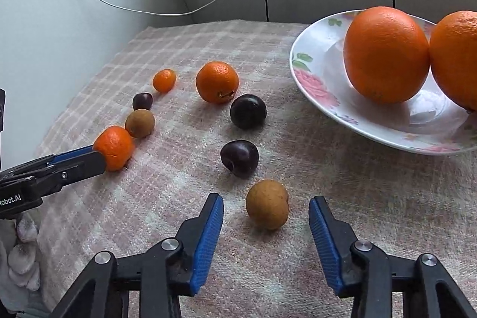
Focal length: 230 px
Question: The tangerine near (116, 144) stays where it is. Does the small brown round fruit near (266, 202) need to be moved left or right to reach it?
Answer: left

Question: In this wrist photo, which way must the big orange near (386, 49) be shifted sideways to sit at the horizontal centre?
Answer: left

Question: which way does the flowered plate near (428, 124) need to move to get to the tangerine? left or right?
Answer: left

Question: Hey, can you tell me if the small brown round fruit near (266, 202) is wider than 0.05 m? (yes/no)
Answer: No

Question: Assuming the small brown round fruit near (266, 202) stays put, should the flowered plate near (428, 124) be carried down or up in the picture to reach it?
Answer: down

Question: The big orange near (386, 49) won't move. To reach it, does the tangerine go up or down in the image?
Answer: up

